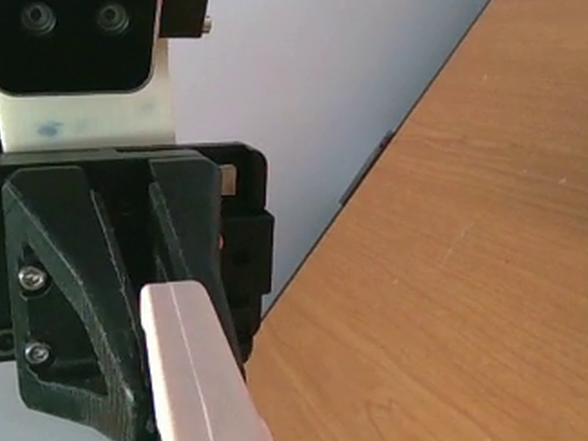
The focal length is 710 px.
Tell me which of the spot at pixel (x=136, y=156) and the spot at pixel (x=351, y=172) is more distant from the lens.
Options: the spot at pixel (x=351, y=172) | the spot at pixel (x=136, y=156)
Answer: the spot at pixel (x=351, y=172)
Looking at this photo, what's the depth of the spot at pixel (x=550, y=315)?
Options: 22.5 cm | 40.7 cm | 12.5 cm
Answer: 40.7 cm
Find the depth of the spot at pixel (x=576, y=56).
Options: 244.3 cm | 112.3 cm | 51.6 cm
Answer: 51.6 cm
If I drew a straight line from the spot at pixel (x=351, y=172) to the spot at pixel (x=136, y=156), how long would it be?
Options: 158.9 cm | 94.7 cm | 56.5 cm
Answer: 56.5 cm
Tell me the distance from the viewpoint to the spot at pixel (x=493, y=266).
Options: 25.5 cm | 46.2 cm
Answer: 46.2 cm
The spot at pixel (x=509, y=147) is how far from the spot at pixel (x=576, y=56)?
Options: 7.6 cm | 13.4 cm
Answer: 7.6 cm
